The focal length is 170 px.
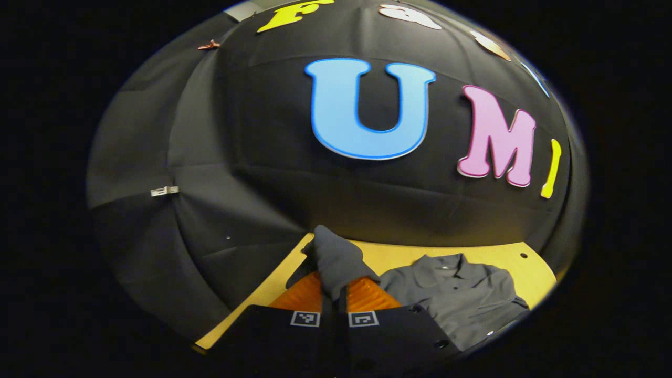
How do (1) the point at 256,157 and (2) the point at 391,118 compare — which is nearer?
(2) the point at 391,118

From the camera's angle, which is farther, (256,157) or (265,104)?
(256,157)

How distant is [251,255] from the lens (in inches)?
21.25

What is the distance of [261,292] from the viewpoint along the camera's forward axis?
0.301 meters

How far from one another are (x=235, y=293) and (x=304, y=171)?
556 mm

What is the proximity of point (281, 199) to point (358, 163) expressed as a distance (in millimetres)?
287

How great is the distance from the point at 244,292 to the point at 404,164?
708mm

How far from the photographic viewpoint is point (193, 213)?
1.384 ft

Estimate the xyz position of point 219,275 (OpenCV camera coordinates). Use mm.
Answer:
(-445, 362, 459)

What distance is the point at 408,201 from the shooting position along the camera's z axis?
1.457 feet

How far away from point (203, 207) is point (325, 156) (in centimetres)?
45.6

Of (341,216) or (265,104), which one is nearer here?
(265,104)

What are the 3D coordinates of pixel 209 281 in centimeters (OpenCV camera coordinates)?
(-49.0, 38.9, 42.9)

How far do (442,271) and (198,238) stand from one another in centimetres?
82.4

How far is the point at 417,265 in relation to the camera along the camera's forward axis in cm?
42.9

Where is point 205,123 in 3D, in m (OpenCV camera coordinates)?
(-0.445, -0.273, 0.396)

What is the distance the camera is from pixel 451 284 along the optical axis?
1.071ft

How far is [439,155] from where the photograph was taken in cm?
36.2

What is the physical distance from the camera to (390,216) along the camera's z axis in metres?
0.484

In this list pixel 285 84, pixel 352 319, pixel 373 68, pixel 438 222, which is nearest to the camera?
pixel 352 319

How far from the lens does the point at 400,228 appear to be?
50.1 cm

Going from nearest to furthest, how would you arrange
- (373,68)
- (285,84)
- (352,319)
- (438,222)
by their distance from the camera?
(352,319) < (373,68) < (285,84) < (438,222)

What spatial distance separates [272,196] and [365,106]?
0.413m
